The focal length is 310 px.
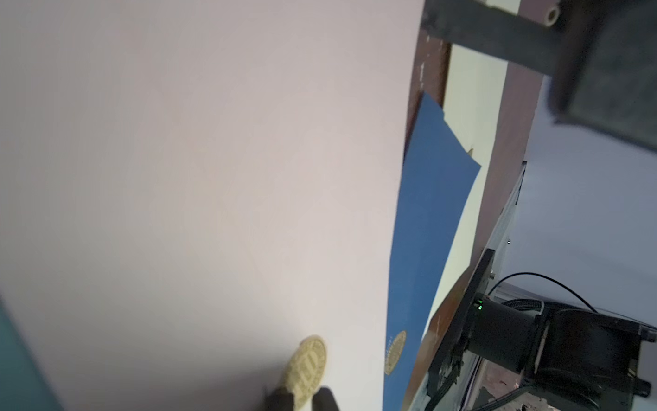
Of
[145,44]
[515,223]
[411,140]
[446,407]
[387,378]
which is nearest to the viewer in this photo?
[145,44]

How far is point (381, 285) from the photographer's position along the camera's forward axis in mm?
134

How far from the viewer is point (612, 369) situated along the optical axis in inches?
11.83

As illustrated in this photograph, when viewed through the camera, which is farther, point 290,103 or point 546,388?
point 546,388

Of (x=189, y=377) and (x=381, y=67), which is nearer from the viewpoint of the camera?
(x=189, y=377)

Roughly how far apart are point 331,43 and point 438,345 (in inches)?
12.24

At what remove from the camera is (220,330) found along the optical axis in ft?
0.210

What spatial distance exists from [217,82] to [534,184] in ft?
1.879

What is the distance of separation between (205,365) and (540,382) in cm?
37.2

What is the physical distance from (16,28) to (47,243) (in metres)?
0.024

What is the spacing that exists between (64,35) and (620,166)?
0.585 metres

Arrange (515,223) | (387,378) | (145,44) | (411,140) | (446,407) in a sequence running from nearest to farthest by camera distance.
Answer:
(145,44) < (411,140) < (387,378) < (446,407) < (515,223)

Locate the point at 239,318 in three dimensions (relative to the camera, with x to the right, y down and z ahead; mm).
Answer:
(-20, 24, 68)

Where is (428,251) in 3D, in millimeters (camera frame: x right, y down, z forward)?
(54, 24, 177)

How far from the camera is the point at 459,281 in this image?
0.973ft

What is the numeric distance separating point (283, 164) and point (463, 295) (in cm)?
35.1

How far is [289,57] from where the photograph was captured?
6.0 cm

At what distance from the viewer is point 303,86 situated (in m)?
0.065

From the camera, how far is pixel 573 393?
1.010ft

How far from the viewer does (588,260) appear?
1.721ft

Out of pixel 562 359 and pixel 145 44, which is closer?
pixel 145 44

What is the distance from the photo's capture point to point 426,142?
0.438 ft

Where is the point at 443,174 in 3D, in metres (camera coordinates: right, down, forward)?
(0.056, -0.014, 0.162)
